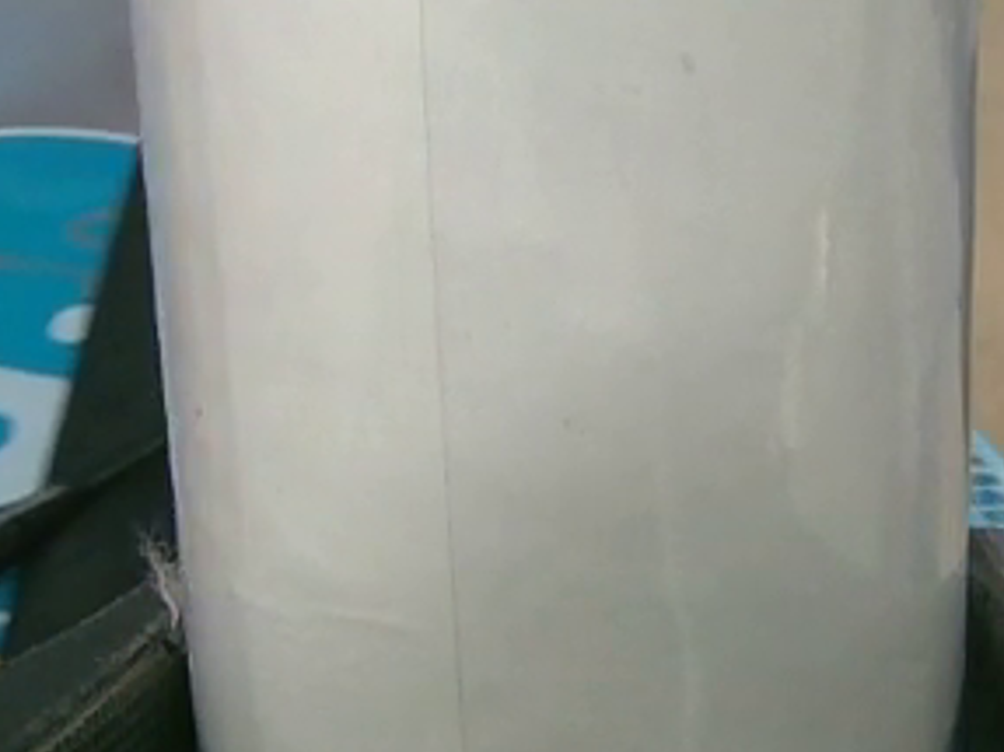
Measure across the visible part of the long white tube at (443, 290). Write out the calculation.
Real size ~ 5.1 cm
Endpoints: (162, 290), (963, 290)
Size in pixels = 963 - 162 = 801 px
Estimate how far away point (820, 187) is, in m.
0.09
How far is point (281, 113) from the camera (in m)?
0.09
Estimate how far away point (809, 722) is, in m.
0.09
